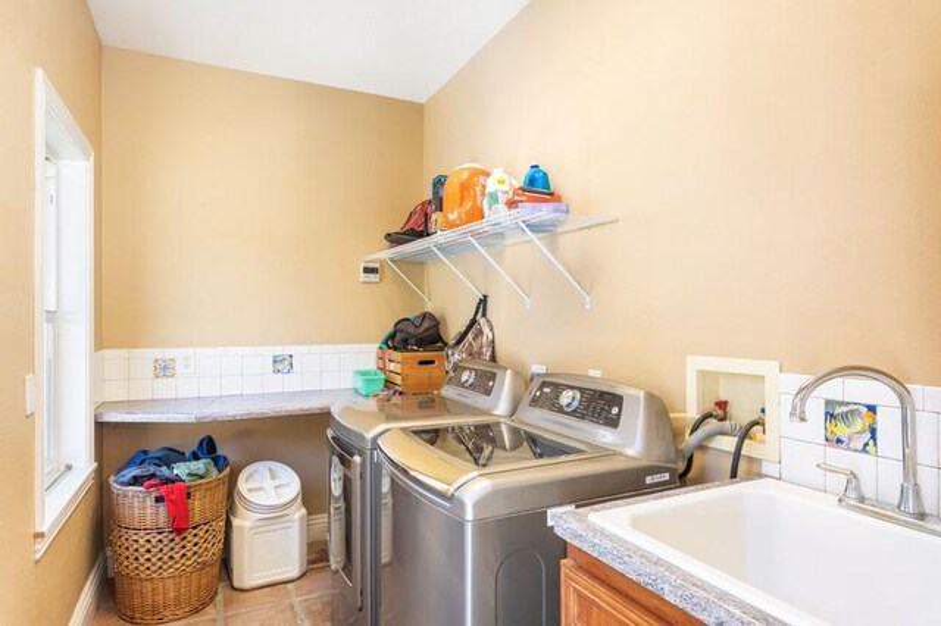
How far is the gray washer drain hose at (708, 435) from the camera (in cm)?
142.5
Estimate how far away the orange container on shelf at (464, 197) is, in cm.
231.4
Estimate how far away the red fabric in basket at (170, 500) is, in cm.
229.7
